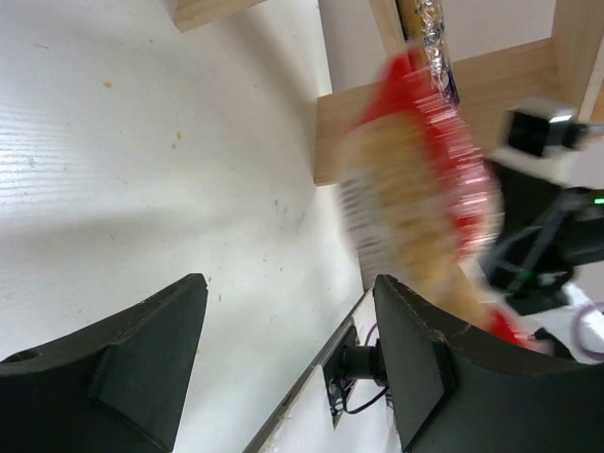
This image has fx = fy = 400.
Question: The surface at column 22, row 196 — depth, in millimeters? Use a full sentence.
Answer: The range from the camera to the surface at column 22, row 196 is 267 mm.

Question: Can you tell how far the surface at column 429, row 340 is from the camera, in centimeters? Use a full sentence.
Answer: In camera coordinates, the surface at column 429, row 340 has a depth of 8.4 cm.

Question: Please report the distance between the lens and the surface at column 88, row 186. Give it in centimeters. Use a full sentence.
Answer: From the viewpoint of this photo, the surface at column 88, row 186 is 31.5 cm away.

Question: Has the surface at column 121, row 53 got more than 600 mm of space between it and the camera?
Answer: nope

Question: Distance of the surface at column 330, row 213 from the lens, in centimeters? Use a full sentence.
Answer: The surface at column 330, row 213 has a depth from the camera of 80.6 cm.

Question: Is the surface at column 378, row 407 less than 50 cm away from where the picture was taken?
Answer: nope

